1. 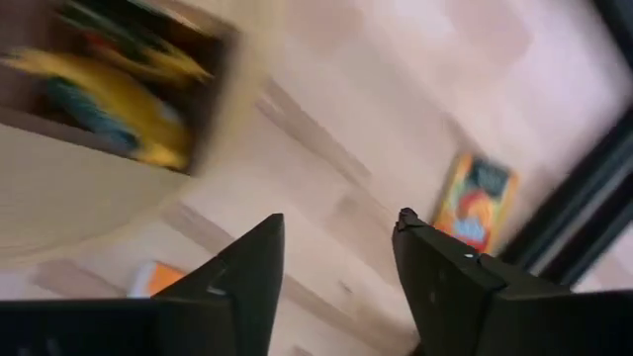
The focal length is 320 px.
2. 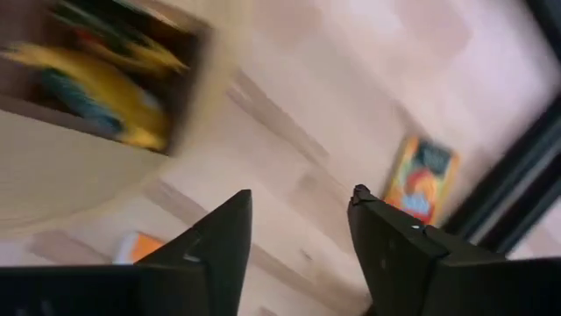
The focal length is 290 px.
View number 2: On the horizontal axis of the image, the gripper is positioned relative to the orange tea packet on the left.
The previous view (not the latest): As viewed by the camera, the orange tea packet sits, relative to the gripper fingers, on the right.
